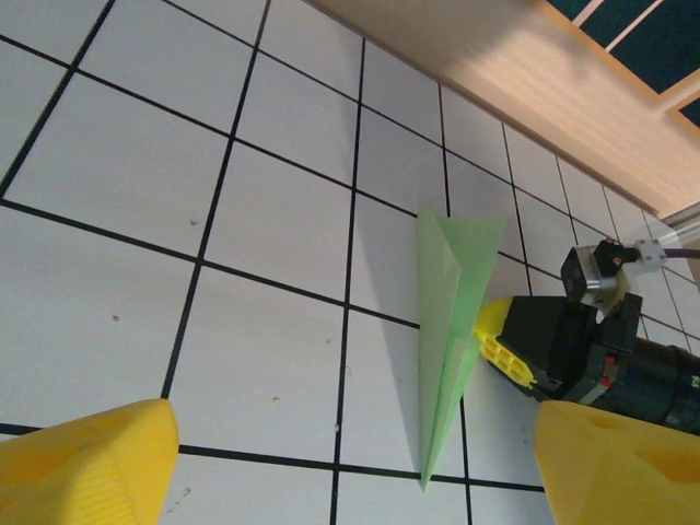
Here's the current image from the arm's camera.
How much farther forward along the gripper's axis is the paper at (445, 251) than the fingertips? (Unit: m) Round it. 0.22 meters
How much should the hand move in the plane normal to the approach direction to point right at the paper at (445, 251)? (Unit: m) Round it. right: 0.07 meters / down: 0.06 meters
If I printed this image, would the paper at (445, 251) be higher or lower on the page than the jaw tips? higher
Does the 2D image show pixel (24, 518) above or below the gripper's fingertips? below
